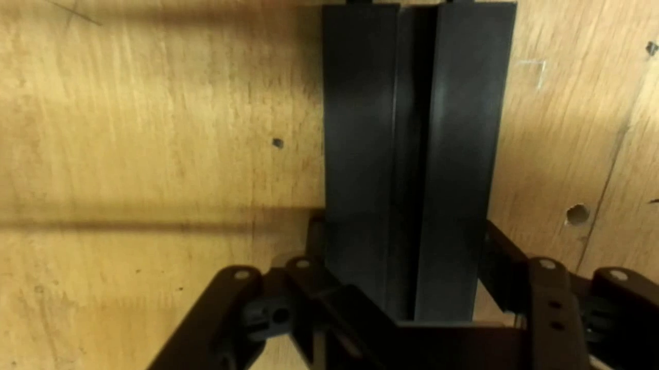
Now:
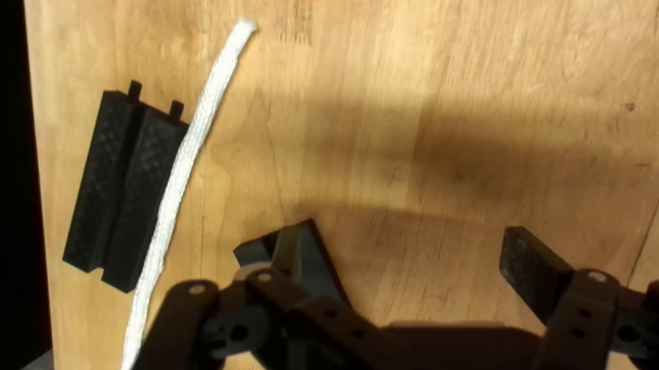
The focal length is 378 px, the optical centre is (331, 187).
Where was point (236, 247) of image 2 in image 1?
out of view
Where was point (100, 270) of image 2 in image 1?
out of view
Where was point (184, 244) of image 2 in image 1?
out of view
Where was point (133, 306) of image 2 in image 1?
out of view
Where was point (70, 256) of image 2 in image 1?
out of view
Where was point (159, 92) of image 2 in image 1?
out of view
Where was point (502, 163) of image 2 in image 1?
out of view
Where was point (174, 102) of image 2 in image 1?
out of view
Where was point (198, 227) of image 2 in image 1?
out of view
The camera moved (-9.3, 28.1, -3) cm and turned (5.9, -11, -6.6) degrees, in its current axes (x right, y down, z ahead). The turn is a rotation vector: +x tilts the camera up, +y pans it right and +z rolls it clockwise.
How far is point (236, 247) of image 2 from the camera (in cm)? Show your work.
Same point in image 1: out of view, so can't triangulate
Depth by eye ≈ 28.8 cm
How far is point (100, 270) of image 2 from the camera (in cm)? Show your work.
Same point in image 1: out of view, so can't triangulate
Depth by eye ≈ 33.1 cm
